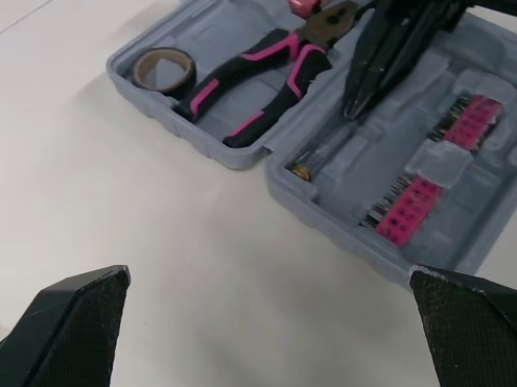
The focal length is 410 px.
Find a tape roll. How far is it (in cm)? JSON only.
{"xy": [145, 63], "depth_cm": 27.4}
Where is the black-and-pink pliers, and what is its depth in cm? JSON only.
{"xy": [303, 45], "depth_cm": 27.8}
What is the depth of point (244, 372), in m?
0.20
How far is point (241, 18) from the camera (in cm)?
29.2
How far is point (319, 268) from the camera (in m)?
0.22
